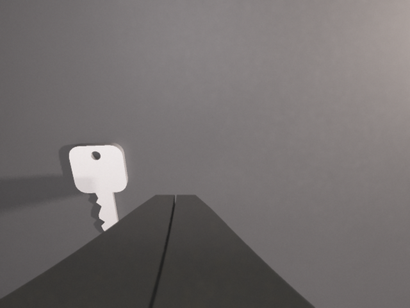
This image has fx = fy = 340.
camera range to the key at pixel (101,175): 14 centimetres
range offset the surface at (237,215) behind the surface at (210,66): 3 centimetres
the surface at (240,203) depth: 15 centimetres
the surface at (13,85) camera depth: 13 centimetres
